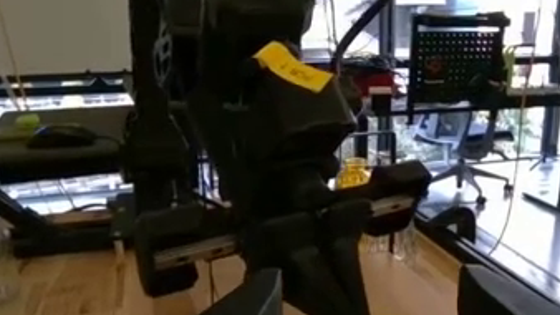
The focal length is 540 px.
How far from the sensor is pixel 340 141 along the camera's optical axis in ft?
0.99

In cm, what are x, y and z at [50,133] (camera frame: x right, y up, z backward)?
(-46.2, 4.7, -113.3)

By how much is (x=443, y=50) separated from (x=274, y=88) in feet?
7.71

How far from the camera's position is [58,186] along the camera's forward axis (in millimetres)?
1112

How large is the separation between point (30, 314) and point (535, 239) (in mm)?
2941

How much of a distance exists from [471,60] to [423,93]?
0.28 m

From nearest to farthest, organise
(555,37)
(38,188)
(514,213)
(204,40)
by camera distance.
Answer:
(204,40), (38,188), (514,213), (555,37)

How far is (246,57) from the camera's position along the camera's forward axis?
12.45 inches

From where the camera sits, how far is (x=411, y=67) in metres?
2.46

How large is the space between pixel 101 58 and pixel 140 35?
2.83 m

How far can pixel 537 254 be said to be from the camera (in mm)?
2730

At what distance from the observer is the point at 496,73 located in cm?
258.0

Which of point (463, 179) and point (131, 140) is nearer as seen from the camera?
point (131, 140)

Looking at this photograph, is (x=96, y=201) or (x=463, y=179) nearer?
(x=96, y=201)

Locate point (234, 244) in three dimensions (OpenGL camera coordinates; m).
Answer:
(-0.025, -0.049, -0.303)

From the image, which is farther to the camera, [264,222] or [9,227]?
[9,227]

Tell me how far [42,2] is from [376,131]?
199.7cm

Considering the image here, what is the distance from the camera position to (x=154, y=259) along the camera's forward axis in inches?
10.80

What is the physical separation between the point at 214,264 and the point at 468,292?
1.996ft

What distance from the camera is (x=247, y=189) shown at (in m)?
0.31

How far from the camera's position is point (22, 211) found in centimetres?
72.1

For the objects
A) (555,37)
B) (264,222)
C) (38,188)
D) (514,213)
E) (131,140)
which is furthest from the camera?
(555,37)

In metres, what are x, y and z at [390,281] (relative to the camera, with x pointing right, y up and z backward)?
(0.111, -0.124, -0.526)
